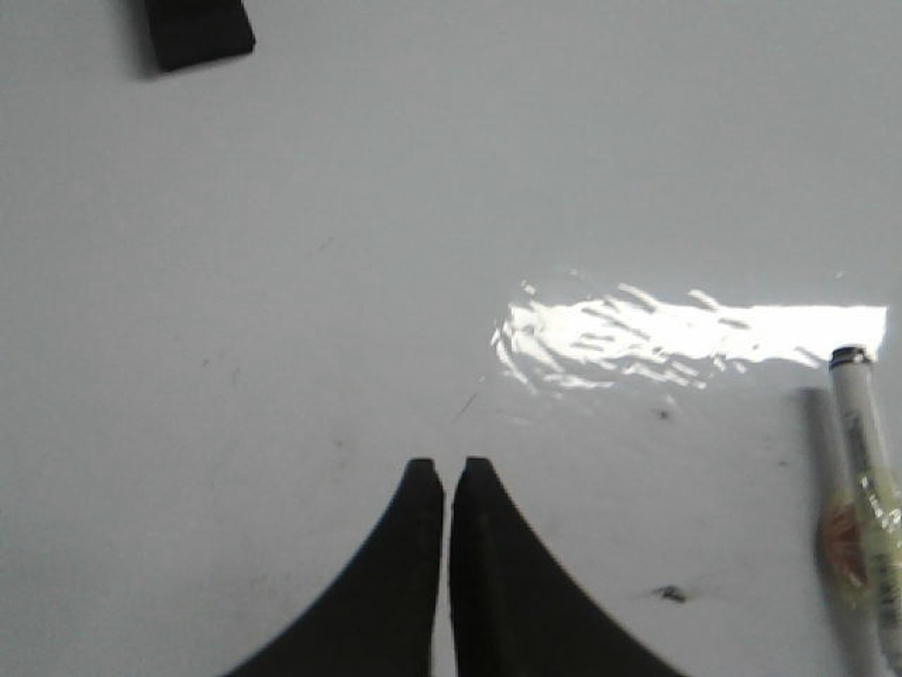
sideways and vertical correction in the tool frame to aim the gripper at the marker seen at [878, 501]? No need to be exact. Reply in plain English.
The sideways and vertical offset from the gripper's axis to the marker seen at [878, 501] is 16cm right and 9cm down.
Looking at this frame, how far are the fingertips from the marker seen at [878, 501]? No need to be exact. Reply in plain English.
From the end effector fingertips to the marker seen at [878, 501] it is 22cm.
